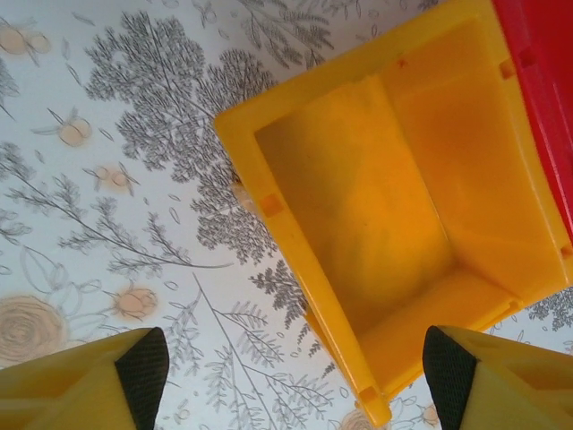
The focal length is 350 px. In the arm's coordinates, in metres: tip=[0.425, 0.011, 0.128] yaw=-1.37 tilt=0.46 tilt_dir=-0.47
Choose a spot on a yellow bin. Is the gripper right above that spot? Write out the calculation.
Yellow bin: at (389, 166)
Spot straight below the gripper: (237, 258)
Gap right in the image: about 0.094 m
Gap up in the image: about 0.052 m
Image right, in the arm's axes = (cos(yaw), sin(yaw)) = (cos(-1.37), sin(-1.37)) = (0.199, -0.980)
Image up, in the arm's axes = (-sin(yaw), cos(yaw)) = (0.980, 0.199)
Move = gap right * image right + gap up * image up = 0.094 * (0.199, -0.980) + 0.052 * (0.980, 0.199) = (0.070, -0.082) m
Goal = tip + move = (0.425, 0.011) + (0.070, -0.082) = (0.495, -0.071) m
Distance to move = sqrt(0.070^2 + (-0.082)^2) = 0.108 m
Lined up (within 0.02 m)? 0.108 >= 0.02, so no
